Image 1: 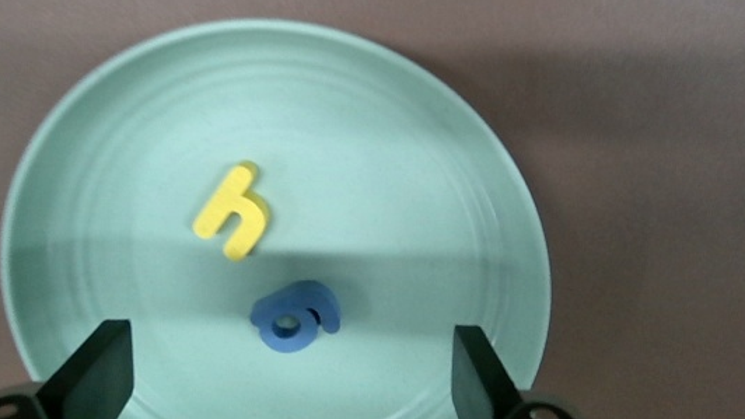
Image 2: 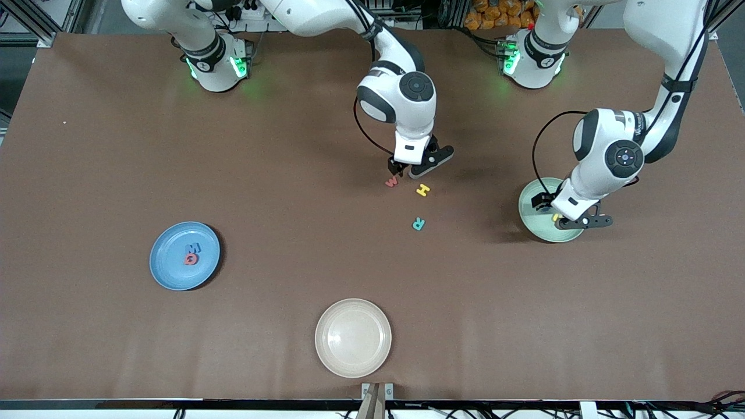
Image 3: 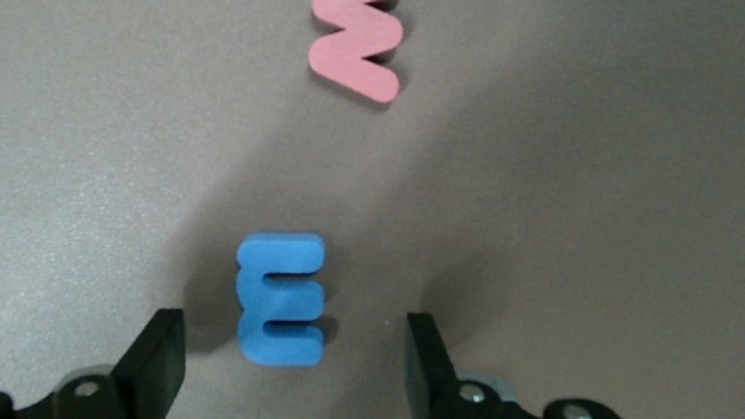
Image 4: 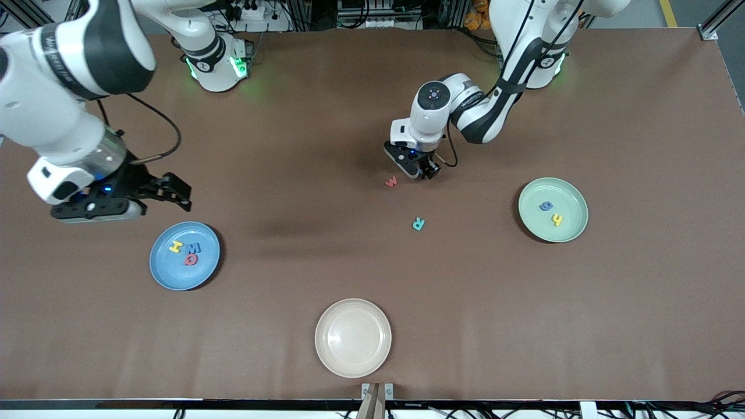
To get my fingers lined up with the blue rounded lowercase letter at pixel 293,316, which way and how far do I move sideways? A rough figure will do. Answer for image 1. About 4 millimetres left.
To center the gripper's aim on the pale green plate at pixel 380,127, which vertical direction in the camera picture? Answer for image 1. Shift up.
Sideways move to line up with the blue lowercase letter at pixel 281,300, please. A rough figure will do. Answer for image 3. It comes to 2 millimetres left.
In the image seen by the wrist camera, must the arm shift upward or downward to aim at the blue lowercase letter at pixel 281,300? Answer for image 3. The answer is up.
